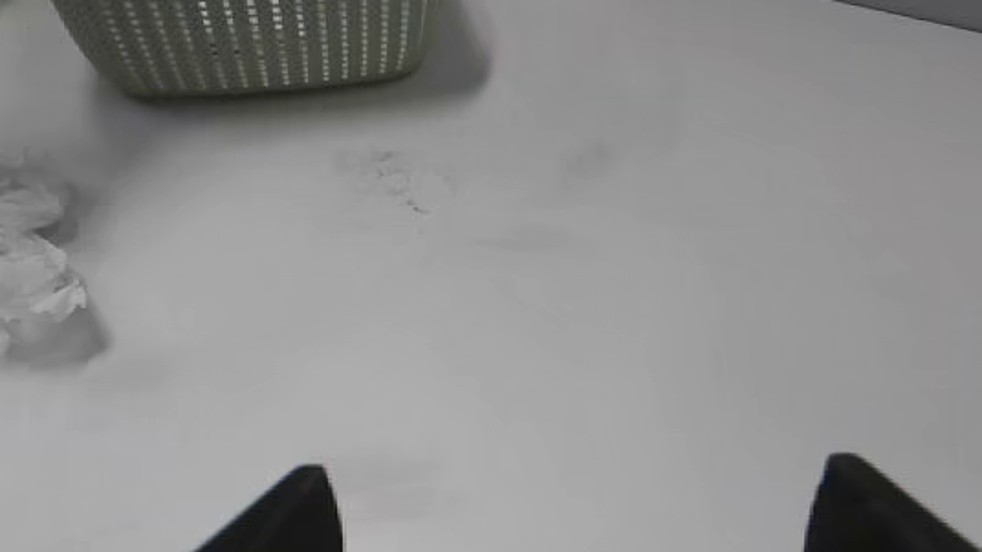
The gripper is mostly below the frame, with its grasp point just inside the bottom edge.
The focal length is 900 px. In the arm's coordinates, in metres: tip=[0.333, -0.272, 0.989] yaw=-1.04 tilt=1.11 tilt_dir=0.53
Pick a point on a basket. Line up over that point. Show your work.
Basket: at (239, 11)
Spot straight below the gripper: below the picture
Gap right in the picture ≈ -0.158 m
Gap up in the picture ≈ 0.350 m
Picture right, in the arm's axes = (cos(yaw), sin(yaw)) = (cos(-1.04), sin(-1.04)) = (0.506, -0.862)
Picture up, in the arm's axes = (-sin(yaw), cos(yaw)) = (0.862, 0.506)
Move = gap right × picture right + gap up × picture up = -0.158 × (0.506, -0.862) + 0.350 × (0.862, 0.506) = (0.222, 0.313) m
Target = tip + move = (0.333, -0.272) + (0.222, 0.313) = (0.555, 0.041) m
Length of the move = √(0.222² + 0.313²) = 0.384 m
Lined up before moving (within 0.02 m)? 0.384 ≥ 0.02, so no
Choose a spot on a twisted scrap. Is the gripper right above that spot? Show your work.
Twisted scrap: at (33, 272)
Spot straight below the gripper: below the picture
Gap right in the picture ≈ -0.217 m
Gap up in the picture ≈ 0.205 m
Picture right, in the arm's axes = (cos(yaw), sin(yaw)) = (cos(-1.04), sin(-1.04)) = (0.506, -0.862)
Picture up, in the arm's axes = (-sin(yaw), cos(yaw)) = (0.862, 0.506)
Move = gap right × picture right + gap up × picture up = -0.217 × (0.506, -0.862) + 0.205 × (0.862, 0.506) = (0.067, 0.291) m
Target = tip + move = (0.333, -0.272) + (0.067, 0.291) = (0.400, 0.019) m
Length of the move = √(0.067² + 0.291²) = 0.299 m
Lined up (within 0.02 m)? 0.299 ≥ 0.02, so no
